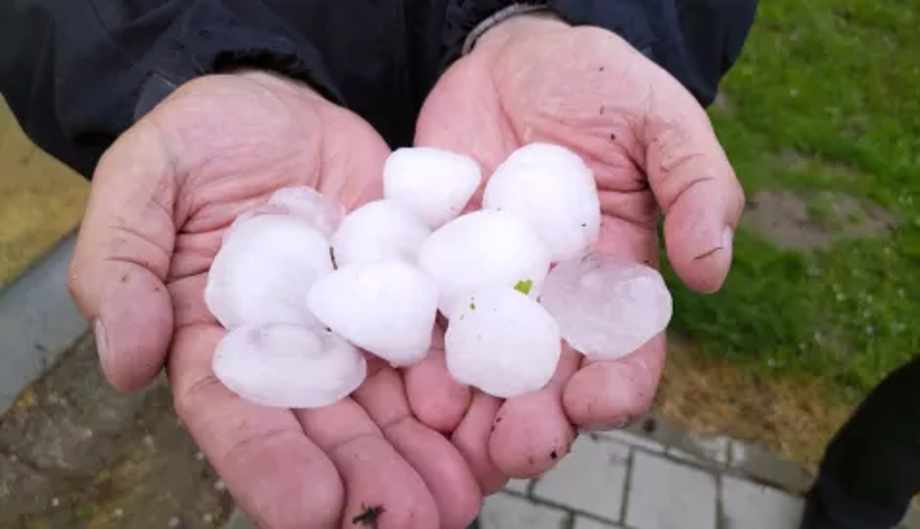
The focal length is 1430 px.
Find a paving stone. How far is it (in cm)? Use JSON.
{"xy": [589, 478], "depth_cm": 131.5}
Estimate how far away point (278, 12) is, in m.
1.03
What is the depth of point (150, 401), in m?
1.35
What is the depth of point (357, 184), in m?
1.01
